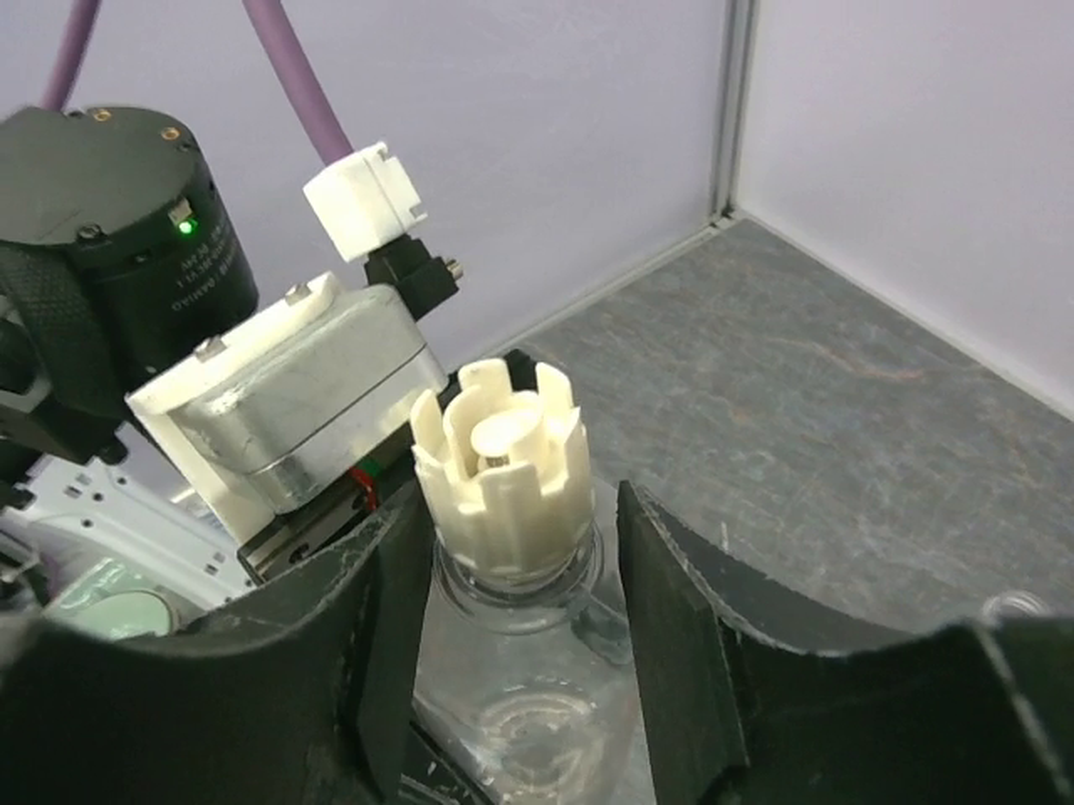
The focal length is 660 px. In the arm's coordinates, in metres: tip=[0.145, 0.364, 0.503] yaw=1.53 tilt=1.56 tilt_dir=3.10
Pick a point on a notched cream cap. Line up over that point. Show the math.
Notched cream cap: at (500, 460)
Spot straight below the gripper: (525, 495)
Gap right in the image ~ 0.002 m
Gap up in the image ~ -0.016 m (as if seen from straight overhead; perspective puts the point's pixel above the landing spot)
Image right, in the arm's axes = (cos(yaw), sin(yaw)) = (cos(1.53), sin(1.53)) = (0.041, 0.999)
Image up, in the arm's axes = (-sin(yaw), cos(yaw)) = (-0.999, 0.041)
Move = gap right * image right + gap up * image up = 0.002 * (0.041, 0.999) + (-0.016) * (-0.999, 0.041) = (0.016, 0.001) m
Target = tip + move = (0.145, 0.364) + (0.016, 0.001) = (0.161, 0.365) m
Length of the move = sqrt(0.016**2 + 0.001**2) = 0.016 m
Lined up before moving (within 0.02 m)? 0.016 < 0.02, so yes
